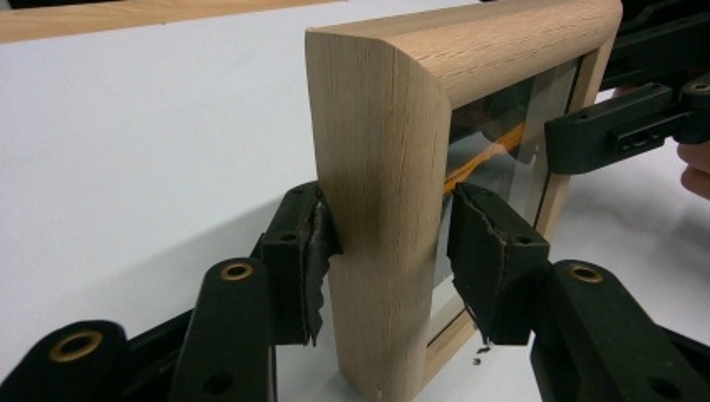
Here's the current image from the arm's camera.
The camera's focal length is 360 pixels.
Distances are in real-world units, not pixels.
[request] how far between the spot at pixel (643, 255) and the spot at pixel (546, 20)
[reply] ~19.6 cm
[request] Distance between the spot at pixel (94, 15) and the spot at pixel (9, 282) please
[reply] ~28.0 cm
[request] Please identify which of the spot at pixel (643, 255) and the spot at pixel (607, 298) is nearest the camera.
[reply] the spot at pixel (607, 298)
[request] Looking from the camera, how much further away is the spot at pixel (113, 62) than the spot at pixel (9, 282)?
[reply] ~10.4 cm
